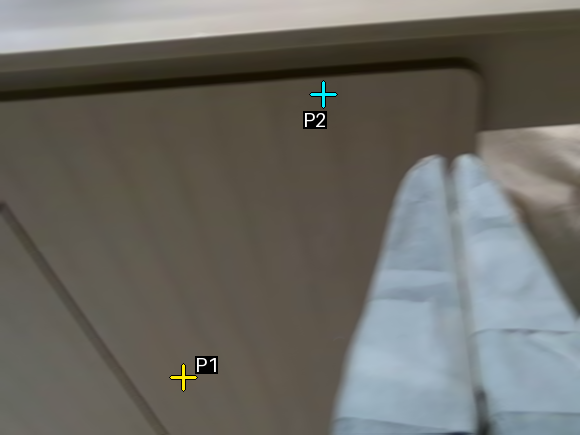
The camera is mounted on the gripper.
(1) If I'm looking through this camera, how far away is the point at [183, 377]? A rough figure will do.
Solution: 29 inches
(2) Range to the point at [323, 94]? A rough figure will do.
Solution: 17 inches
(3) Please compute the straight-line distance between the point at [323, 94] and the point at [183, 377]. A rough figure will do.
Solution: 17 inches
